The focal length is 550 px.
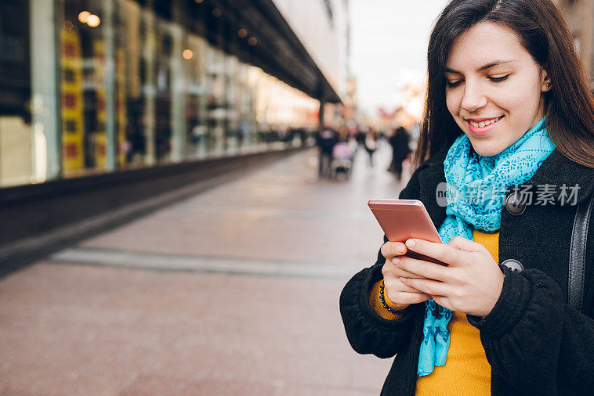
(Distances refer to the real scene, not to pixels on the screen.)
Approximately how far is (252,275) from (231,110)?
13876 mm

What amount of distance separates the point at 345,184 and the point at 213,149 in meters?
4.12

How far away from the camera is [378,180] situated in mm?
16422

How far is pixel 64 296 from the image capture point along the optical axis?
4.60 meters

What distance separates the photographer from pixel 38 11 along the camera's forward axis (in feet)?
23.4

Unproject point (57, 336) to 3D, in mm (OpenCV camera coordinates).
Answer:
(-1649, 958, 3762)

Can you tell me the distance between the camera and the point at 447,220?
52.7 inches

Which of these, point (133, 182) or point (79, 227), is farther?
point (133, 182)

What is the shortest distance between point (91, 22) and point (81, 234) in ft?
11.8

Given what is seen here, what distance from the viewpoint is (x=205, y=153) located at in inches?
594

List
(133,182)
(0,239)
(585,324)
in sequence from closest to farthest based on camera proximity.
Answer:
(585,324), (0,239), (133,182)

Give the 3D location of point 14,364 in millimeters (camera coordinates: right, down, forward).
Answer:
(-1722, 1015, 3331)

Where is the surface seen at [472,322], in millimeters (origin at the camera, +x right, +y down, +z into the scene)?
(332, 236, 1032)

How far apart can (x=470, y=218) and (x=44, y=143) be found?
23.5 feet

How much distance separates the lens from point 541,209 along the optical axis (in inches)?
44.1

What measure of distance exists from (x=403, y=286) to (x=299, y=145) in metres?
36.7

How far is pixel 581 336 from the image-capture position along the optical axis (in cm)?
102

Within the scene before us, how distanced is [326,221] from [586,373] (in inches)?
296

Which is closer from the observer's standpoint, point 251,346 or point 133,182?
point 251,346

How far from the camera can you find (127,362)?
3.39m

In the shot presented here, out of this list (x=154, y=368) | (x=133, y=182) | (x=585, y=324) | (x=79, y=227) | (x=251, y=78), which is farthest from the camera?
(x=251, y=78)

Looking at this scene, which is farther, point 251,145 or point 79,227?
point 251,145

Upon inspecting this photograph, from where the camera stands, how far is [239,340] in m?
3.76
